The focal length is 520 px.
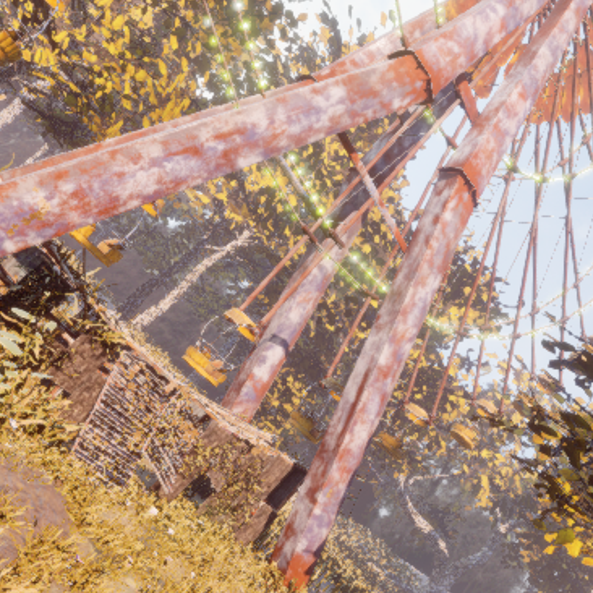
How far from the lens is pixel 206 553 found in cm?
1475

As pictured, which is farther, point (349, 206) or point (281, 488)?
point (349, 206)

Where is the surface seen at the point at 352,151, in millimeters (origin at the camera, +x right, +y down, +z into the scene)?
(1907, -4555, 17546)

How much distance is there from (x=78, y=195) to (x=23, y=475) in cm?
587

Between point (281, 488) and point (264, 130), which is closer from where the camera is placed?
point (264, 130)

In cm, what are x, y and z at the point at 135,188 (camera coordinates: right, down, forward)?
(-357, -232, 1276)

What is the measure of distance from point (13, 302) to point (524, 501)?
4590 centimetres

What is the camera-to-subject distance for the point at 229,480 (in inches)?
713

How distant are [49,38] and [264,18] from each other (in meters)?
11.8

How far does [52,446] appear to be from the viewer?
37.3 feet

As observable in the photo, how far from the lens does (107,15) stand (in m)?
22.2

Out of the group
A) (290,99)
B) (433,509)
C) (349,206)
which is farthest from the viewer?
(433,509)

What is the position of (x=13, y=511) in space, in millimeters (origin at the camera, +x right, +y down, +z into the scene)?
(-4951, 3839, 9289)

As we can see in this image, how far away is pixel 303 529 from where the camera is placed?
17.0 m

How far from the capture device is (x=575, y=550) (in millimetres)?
15633

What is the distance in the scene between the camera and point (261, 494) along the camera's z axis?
62.1 ft

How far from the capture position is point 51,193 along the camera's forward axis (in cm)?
1183

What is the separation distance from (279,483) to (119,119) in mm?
17304

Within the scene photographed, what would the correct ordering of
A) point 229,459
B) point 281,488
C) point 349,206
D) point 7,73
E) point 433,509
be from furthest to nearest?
point 433,509
point 7,73
point 349,206
point 281,488
point 229,459

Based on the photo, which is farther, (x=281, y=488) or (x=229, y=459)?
(x=281, y=488)

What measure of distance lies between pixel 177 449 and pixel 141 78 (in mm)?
16124

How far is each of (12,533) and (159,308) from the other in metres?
47.9

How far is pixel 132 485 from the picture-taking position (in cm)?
1452
